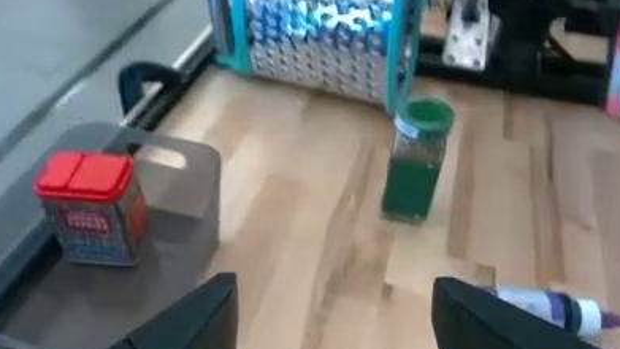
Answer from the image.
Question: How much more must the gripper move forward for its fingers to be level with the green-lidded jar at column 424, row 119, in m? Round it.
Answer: 0.30 m

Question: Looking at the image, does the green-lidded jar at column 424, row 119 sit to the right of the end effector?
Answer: yes

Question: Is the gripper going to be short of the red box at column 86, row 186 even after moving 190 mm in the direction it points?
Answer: yes

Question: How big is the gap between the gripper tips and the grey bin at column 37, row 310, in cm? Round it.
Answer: 36 cm

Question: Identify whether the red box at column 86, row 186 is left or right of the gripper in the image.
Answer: left

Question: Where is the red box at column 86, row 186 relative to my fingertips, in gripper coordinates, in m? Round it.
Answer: left: 0.16 m, down: 0.06 m, forward: 0.25 m

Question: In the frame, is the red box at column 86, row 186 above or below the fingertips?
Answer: above

